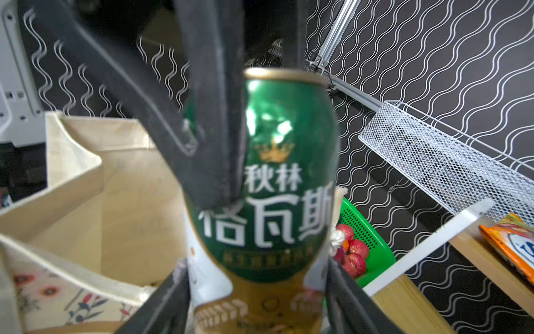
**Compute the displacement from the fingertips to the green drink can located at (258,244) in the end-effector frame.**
right 0.1 centimetres, up 3.6 centimetres, back 1.7 centimetres

